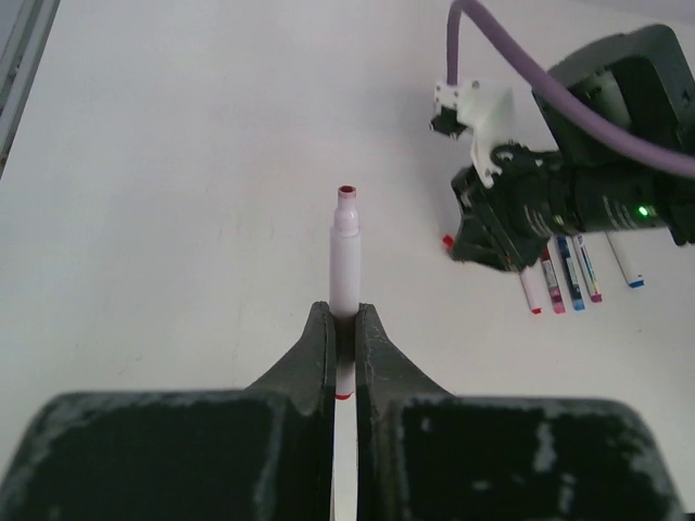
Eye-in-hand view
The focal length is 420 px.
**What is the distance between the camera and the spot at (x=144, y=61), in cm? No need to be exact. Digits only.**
46

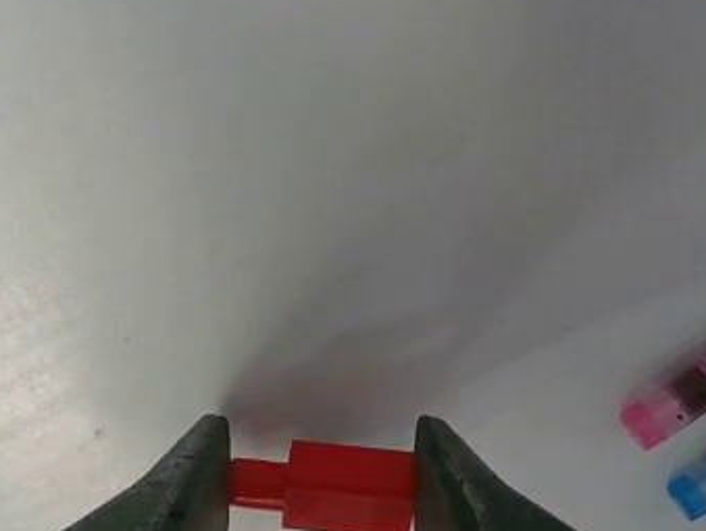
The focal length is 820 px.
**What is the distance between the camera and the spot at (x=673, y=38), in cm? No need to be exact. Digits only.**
15

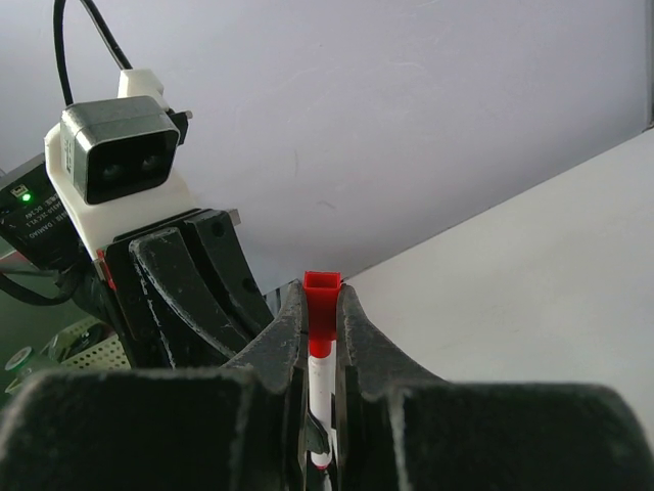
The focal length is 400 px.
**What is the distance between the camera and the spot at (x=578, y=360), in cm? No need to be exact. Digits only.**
43

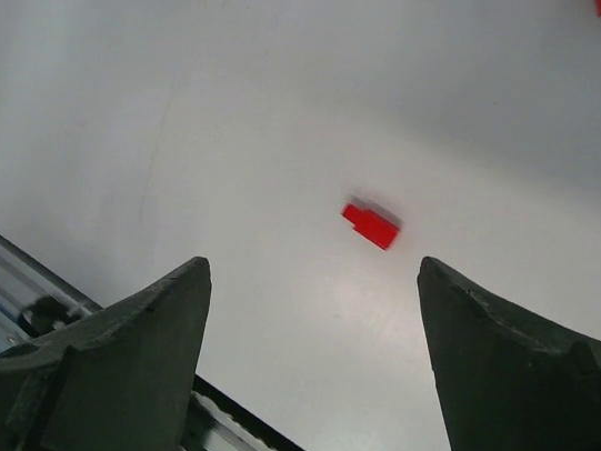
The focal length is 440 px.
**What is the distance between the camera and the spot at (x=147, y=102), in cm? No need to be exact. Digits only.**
32

